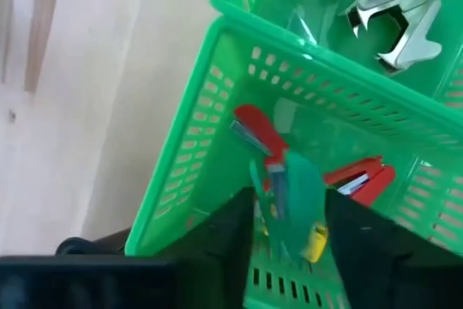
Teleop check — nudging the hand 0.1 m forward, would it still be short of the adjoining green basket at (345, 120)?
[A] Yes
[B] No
[B] No
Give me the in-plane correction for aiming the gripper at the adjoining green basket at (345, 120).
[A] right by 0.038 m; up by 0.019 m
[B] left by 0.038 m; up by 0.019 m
[A] right by 0.038 m; up by 0.019 m
